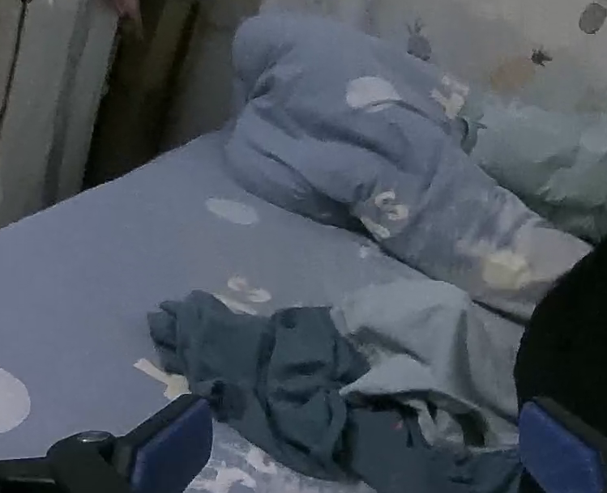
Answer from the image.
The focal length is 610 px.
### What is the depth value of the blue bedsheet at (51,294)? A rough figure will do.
approx. 25 in

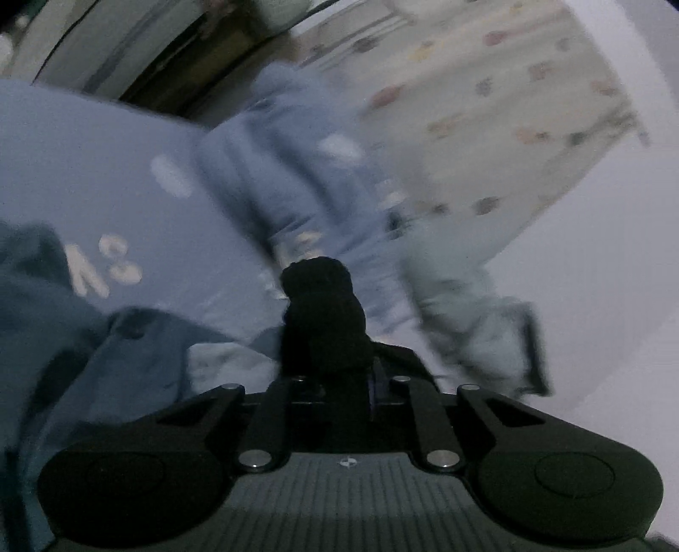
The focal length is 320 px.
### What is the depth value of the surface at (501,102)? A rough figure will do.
approx. 40 in

